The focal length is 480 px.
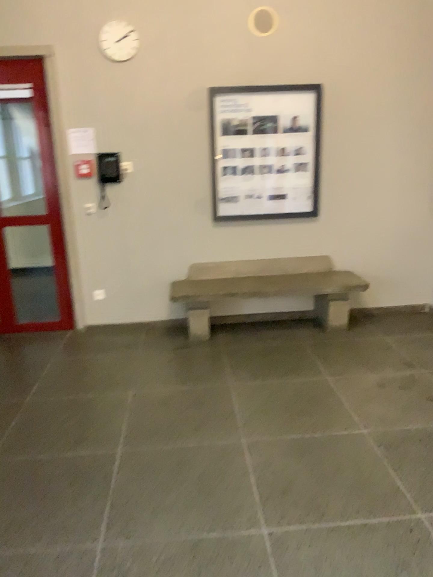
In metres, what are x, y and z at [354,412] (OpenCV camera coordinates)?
(0.84, 0.80, 2.93)

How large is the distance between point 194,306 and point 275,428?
62.9 inches

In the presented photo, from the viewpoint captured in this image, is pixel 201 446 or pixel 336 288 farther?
pixel 336 288

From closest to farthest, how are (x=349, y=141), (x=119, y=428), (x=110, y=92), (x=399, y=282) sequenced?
(x=119, y=428)
(x=110, y=92)
(x=349, y=141)
(x=399, y=282)

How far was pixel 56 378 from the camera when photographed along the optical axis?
3576 millimetres

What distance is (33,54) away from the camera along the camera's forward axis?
3.91m

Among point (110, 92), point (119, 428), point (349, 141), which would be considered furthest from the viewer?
point (349, 141)

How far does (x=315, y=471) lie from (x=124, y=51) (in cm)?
347

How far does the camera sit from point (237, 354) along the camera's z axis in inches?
155

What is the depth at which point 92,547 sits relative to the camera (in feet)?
6.50

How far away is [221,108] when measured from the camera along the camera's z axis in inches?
162

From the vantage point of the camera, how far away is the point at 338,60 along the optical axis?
412 centimetres

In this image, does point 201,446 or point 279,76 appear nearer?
point 201,446

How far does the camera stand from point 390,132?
14.1ft

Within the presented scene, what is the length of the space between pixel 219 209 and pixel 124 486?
104 inches

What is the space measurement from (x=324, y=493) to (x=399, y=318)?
265 cm

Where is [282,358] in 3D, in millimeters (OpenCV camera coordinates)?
(524, 603, 3803)

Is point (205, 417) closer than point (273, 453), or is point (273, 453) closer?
point (273, 453)

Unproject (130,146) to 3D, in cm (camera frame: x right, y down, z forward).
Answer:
(-73, -117, 416)

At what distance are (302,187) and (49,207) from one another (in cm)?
227

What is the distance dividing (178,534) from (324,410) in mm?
1288

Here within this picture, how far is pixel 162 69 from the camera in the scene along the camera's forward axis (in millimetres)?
4023

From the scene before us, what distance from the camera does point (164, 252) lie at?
4.41m
